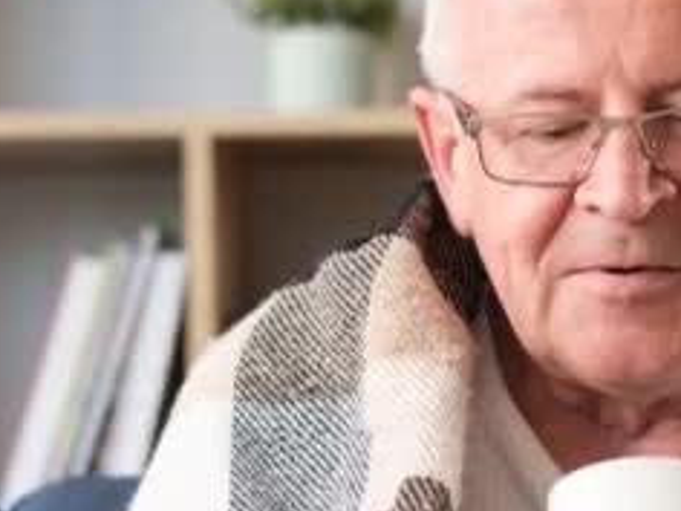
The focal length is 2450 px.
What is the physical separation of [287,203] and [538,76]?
1.47 meters

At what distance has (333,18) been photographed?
2.71 metres

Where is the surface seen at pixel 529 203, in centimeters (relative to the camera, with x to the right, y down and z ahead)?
(11, -3, 143)

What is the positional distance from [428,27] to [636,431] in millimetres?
290

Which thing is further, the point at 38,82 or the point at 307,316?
the point at 38,82

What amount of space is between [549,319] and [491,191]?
3.3 inches

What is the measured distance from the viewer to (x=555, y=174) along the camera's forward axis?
55.9 inches

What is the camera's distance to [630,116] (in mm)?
1398

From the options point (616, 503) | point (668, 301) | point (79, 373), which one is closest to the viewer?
point (616, 503)

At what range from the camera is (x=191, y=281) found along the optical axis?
8.66 feet

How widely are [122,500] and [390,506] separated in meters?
0.33

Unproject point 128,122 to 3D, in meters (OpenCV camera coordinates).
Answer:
(-0.23, -0.14, 2.61)

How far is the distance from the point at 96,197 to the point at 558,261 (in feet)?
5.02

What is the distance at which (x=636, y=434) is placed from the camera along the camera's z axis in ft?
5.13

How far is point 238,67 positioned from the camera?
9.46 feet

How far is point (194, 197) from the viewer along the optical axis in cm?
262

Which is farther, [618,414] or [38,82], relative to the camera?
[38,82]

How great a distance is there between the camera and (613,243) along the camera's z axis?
141 cm

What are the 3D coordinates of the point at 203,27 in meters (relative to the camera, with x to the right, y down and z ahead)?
(-0.16, -0.27, 2.90)

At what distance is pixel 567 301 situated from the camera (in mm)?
1436

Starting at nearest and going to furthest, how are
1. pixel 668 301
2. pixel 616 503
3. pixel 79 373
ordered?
pixel 616 503 < pixel 668 301 < pixel 79 373

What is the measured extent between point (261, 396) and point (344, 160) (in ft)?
4.20

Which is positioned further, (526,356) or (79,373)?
(79,373)
